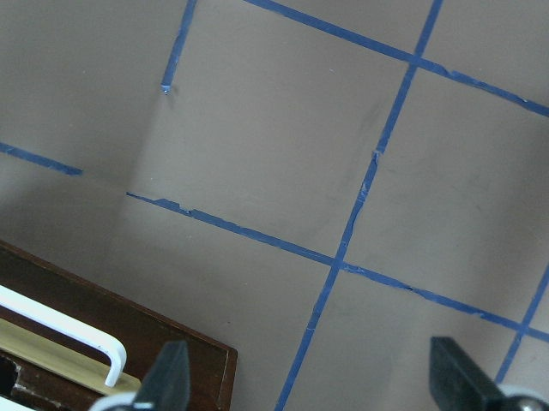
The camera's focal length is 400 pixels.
What's the camera depth reading for the spot at (x=12, y=130)?
1: 20 cm
2: 43 cm
Answer:
2
Checking: how far is the spot at (x=12, y=130) from the spot at (x=257, y=56)?
1: 28 cm
2: 41 cm
3: 19 cm
4: 13 cm
Answer:
1
How long would a straight line from the spot at (x=102, y=218) to the spot at (x=491, y=348) be?
1: 48 cm
2: 70 cm
Answer:
1
distance from the spot at (x=219, y=163) to the spot at (x=257, y=374)?
1: 95 cm
2: 49 cm
3: 25 cm
Answer:
3
